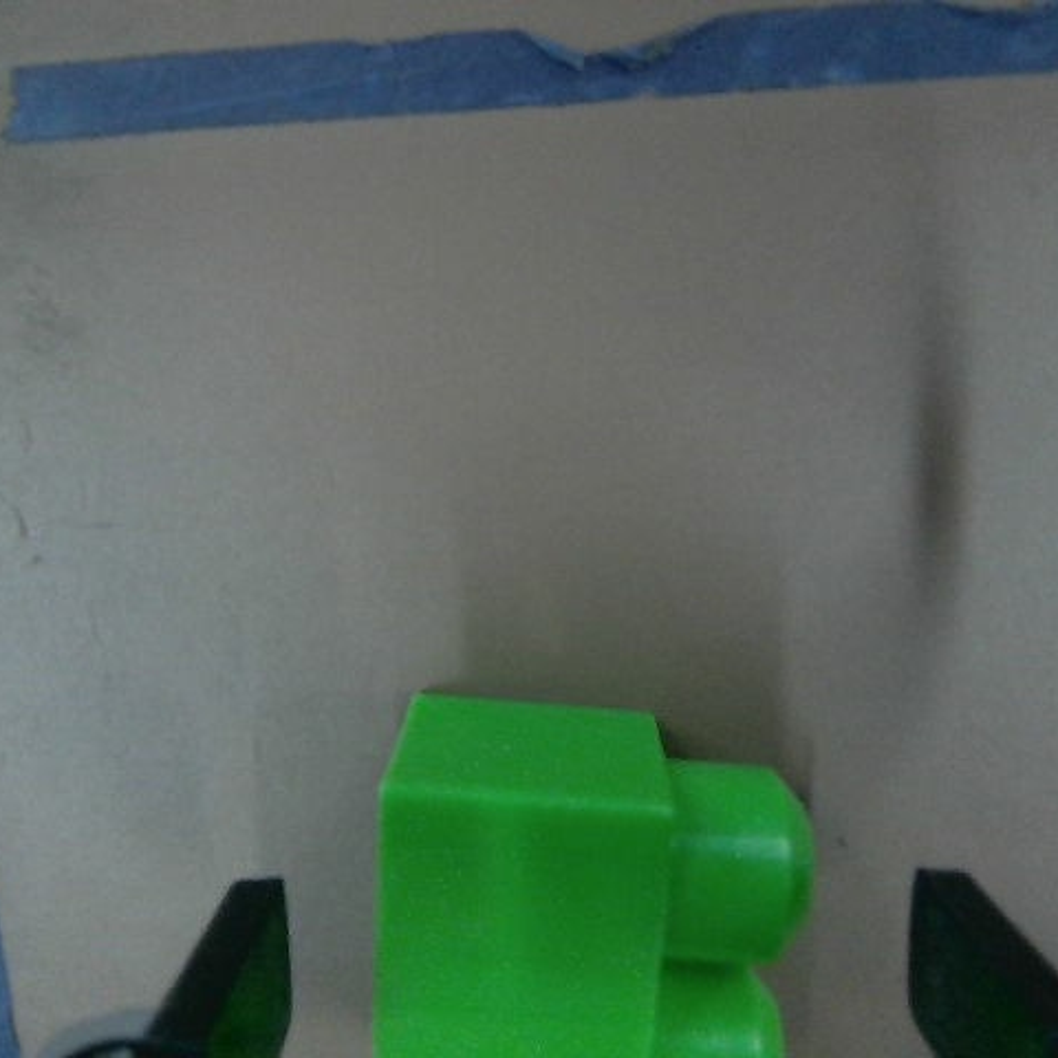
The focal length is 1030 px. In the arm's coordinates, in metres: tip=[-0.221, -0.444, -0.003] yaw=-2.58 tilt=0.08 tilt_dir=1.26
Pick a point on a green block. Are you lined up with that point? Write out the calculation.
Green block: pixel (585, 887)
Going straight down, the gripper lands at: (593, 898)
Gap right in the picture ~ -0.001 m
Gap up in the picture ~ 0.017 m
Picture right, in the arm's axes = (cos(yaw), sin(yaw)) = (cos(-2.58), sin(-2.58)) = (-0.846, -0.533)
Picture up, in the arm's axes = (-sin(yaw), cos(yaw)) = (0.533, -0.846)
Move = gap right * picture right + gap up * picture up = -0.001 * (-0.846, -0.533) + 0.017 * (0.533, -0.846) = (0.010, -0.014) m
Target = tip + move = (-0.221, -0.444) + (0.010, -0.014) = (-0.211, -0.458) m
Distance to move = sqrt(0.010**2 + (-0.014)**2) = 0.017 m
Lined up (within 0.02 m)? 0.017 < 0.02, so yes
